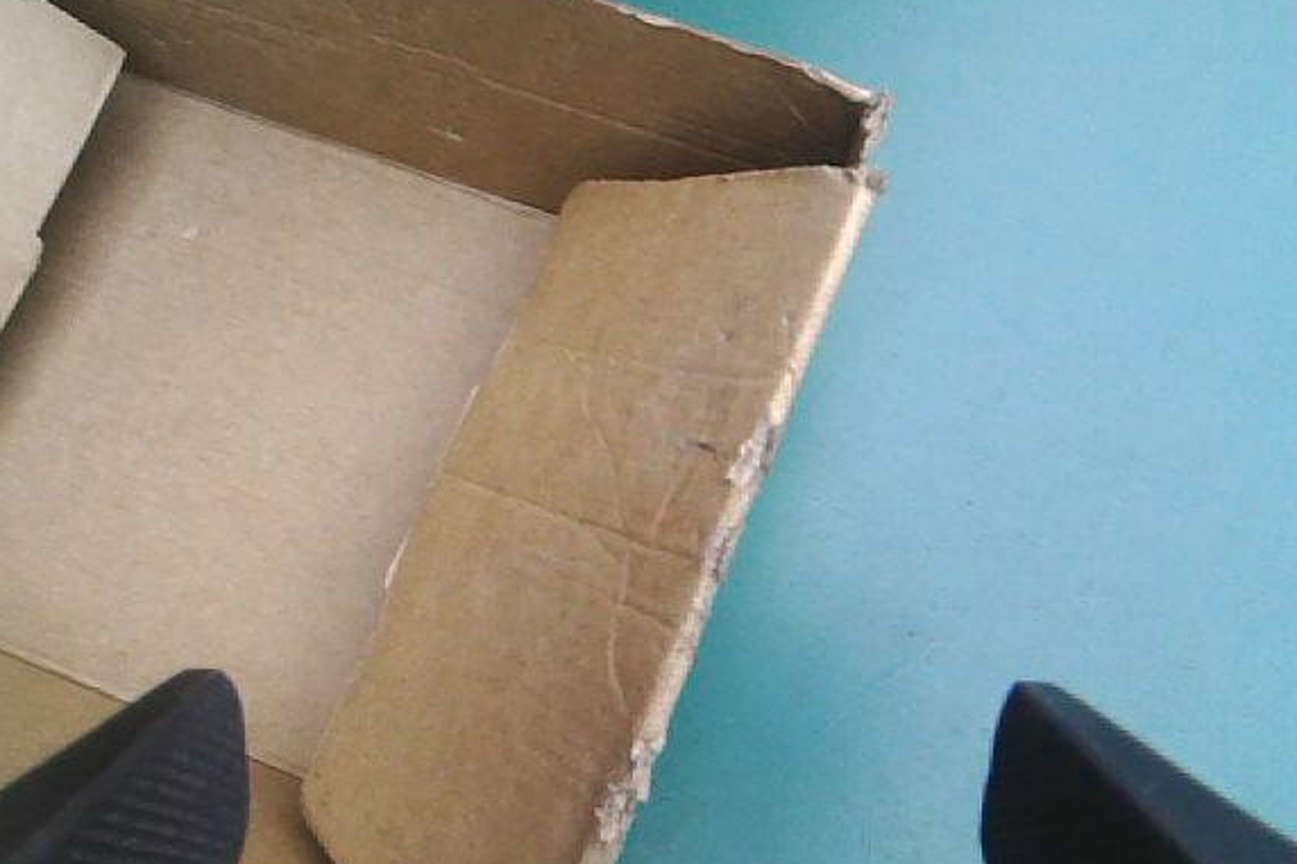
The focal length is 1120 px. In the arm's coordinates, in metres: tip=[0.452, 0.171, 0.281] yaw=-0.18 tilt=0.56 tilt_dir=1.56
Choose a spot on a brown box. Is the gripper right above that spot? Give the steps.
Brown box: pixel (377, 400)
Spot straight below the gripper: (676, 706)
Offset right in the image ≈ -0.087 m
Offset up in the image ≈ 0.085 m
Image right, in the arm's axes = (cos(yaw), sin(yaw)) = (cos(-0.18), sin(-0.18)) = (0.984, -0.179)
Image up, in the arm's axes = (-sin(yaw), cos(yaw)) = (0.179, 0.984)
Move = offset right × image right + offset up × image up = -0.087 × (0.984, -0.179) + 0.085 × (0.179, 0.984) = (-0.070, 0.099) m
New position = tip + move = (0.452, 0.171) + (-0.070, 0.099) = (0.382, 0.270) m
Distance to move = √((-0.070)² + 0.099²) = 0.121 m
Lined up (within 0.02 m)? 0.121 ≥ 0.02, so no
